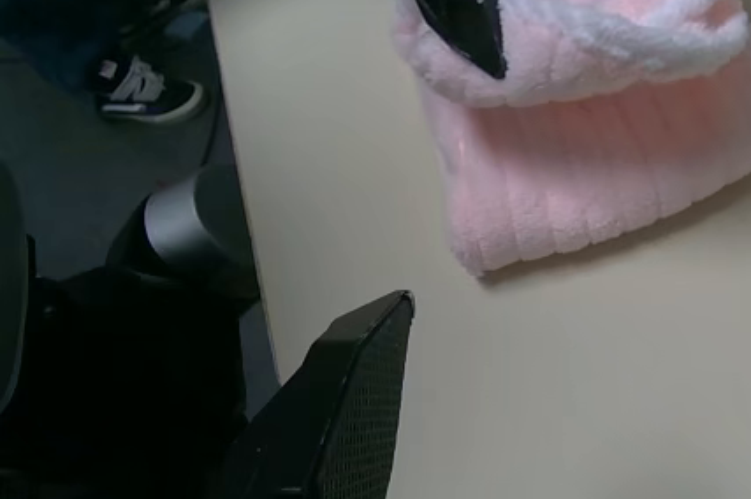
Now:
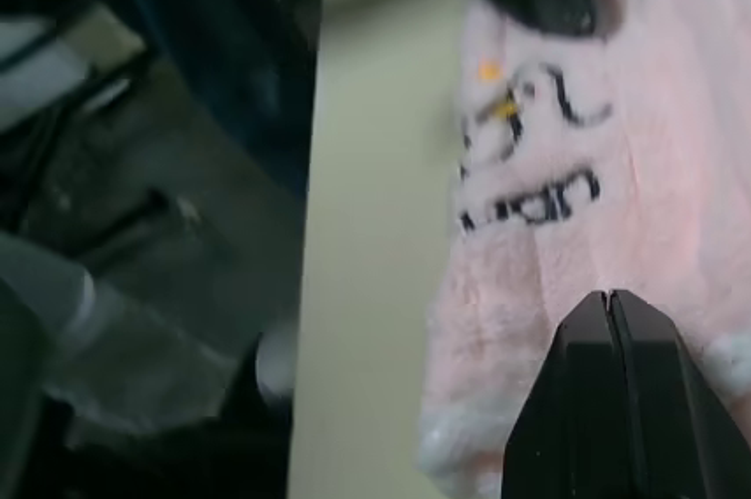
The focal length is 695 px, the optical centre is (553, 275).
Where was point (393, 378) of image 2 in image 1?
[341, 209]
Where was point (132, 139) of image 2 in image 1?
out of view
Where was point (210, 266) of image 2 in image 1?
out of view
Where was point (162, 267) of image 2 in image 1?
out of view
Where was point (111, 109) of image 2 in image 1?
out of view
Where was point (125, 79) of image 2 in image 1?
out of view
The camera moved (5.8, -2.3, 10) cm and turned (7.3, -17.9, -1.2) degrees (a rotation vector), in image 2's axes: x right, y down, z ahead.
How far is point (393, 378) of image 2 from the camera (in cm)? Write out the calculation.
In image 1: (341, 209)
Lens distortion: small
Corrected for the turn = (341, 209) rotated by (-7.3, 17.9, 1.2) degrees = (565, 297)
Parallax in x = 565 - 393 = 172 px
Pixels from centre = 565 - 553 = 12 px
Depth = (focal length · move right - pixels from centre · move ahead) / parallax = (695 · 5.8 - 12 · 10) / 172 = (4031 - 120) / 172 = 3911 / 172 = 22.7 cm
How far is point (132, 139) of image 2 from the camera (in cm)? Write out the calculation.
In image 1: out of view, so can't triangulate
Estimated depth ≈ 206.1 cm
